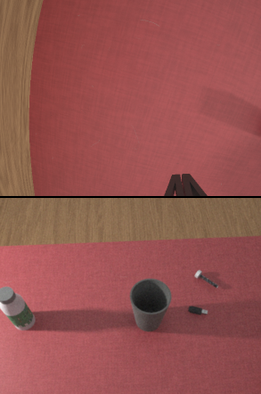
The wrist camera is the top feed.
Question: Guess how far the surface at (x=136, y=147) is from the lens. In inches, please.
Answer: About 9.6 in.

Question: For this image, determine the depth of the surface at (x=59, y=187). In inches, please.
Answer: 11.4 in.

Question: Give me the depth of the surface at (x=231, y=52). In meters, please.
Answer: The surface at (x=231, y=52) sits about 0.191 m away.

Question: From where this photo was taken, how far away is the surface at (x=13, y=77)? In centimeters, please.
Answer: I'd say 20.0 cm.

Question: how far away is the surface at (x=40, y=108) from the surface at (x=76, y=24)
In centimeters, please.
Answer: It's about 11.4 cm.

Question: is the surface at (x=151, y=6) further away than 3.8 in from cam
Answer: yes

